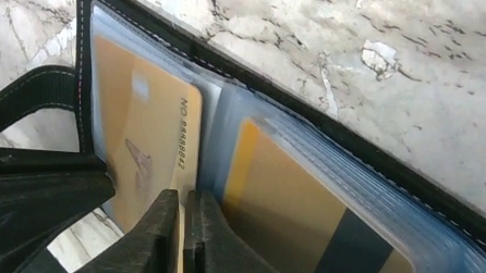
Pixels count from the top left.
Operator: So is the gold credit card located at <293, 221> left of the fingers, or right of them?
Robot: The gold credit card located at <293, 221>? right.
